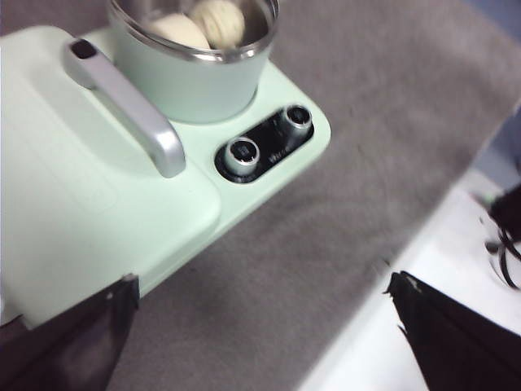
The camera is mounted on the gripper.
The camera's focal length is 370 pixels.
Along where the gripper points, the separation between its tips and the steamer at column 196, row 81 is 23.7 cm.
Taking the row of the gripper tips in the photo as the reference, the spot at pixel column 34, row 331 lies below it.
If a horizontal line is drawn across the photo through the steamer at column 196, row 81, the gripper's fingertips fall below it.
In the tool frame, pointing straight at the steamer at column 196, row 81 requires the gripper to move up.
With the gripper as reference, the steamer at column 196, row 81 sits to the left.
